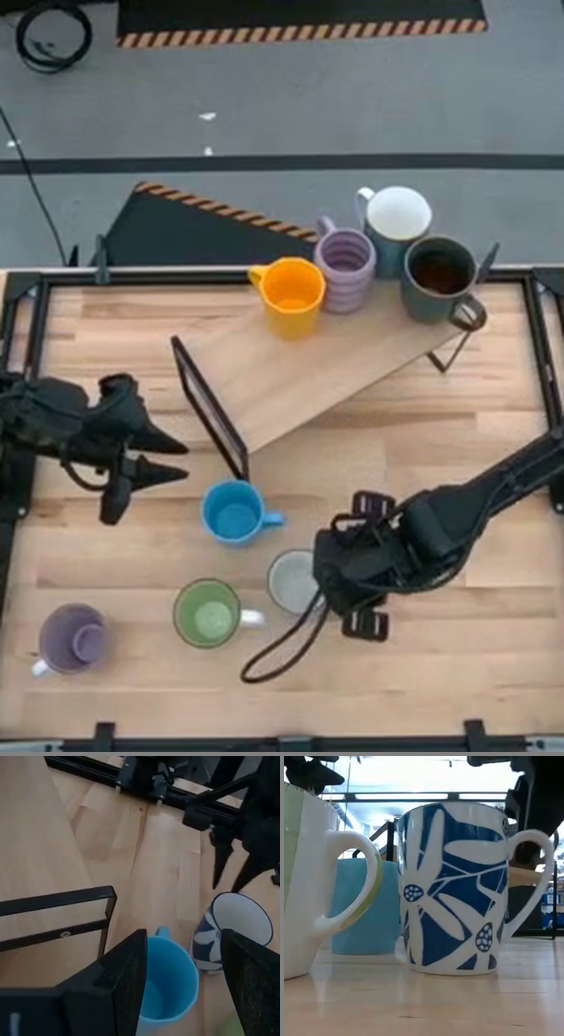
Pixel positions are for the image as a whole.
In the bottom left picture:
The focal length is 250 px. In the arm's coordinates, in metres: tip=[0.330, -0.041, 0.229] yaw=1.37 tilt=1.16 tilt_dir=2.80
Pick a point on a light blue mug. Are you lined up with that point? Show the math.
Light blue mug: pixel (164, 981)
Spot straight below the gripper: (141, 1011)
Error right in the picture ≈ 0.051 m
Error up in the picture ≈ 0.082 m
Picture right, in the arm's axes = (cos(yaw), sin(yaw)) = (cos(1.37), sin(1.37)) = (0.199, 0.980)
Picture up, in the arm's axes = (-sin(yaw), cos(yaw)) = (-0.980, 0.199)
Move = error right × picture right + error up × picture up = 0.051 × (0.199, 0.980) + 0.082 × (-0.980, 0.199) = (-0.070, 0.066) m
Target = tip + move = (0.330, -0.041) + (-0.070, 0.066) = (0.260, 0.025) m
Length of the move = √((-0.070)² + 0.066²) = 0.096 m
Lined up (within 0.02 m)? 0.096 ≥ 0.02, so no
